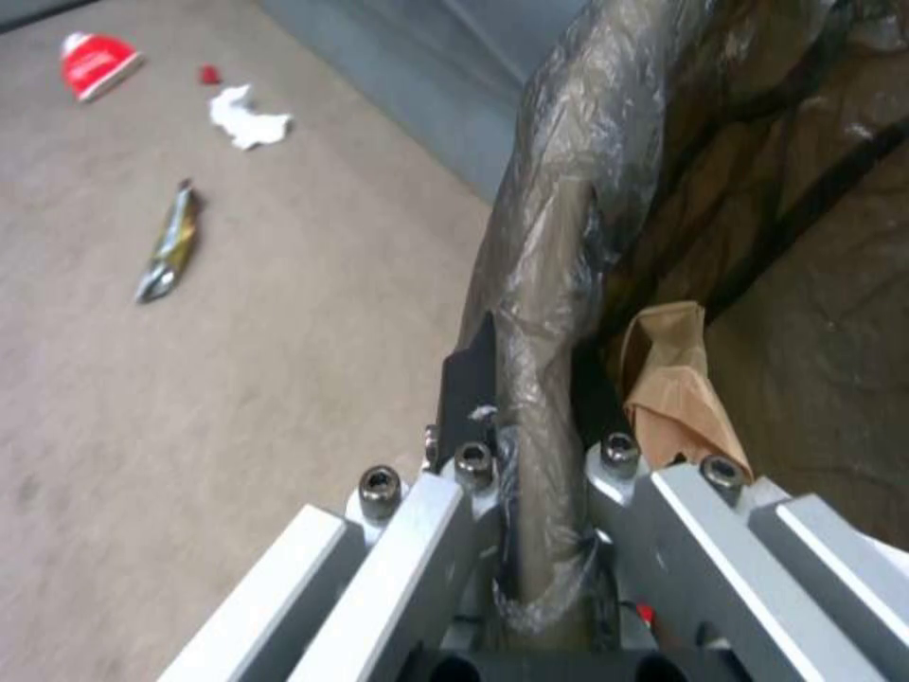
1. To pick up the shiny wrapper, how wide is it across? Answer in cm. Answer in a sentence.
From the image, the width of the shiny wrapper is estimated at 5.6 cm.
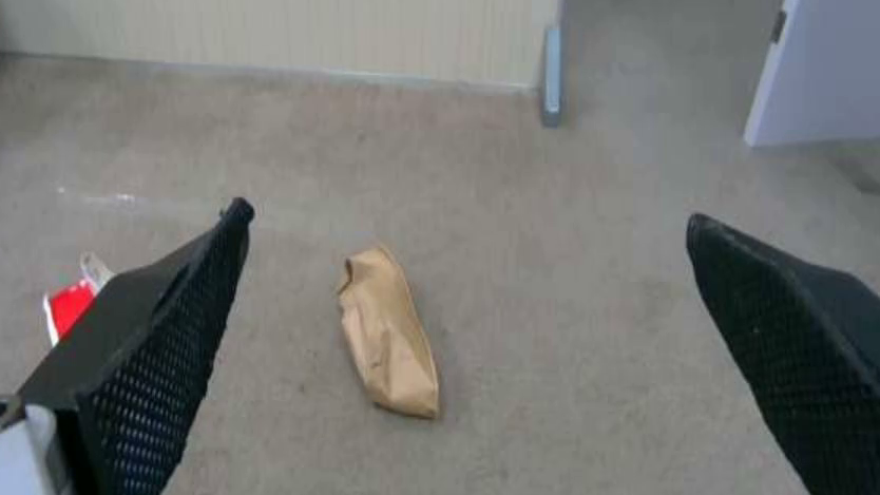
2. To pick up the crumpled brown paper bag, how wide is it across? Answer in cm. Answer in a sentence.
From the image, the width of the crumpled brown paper bag is estimated at 8.4 cm.
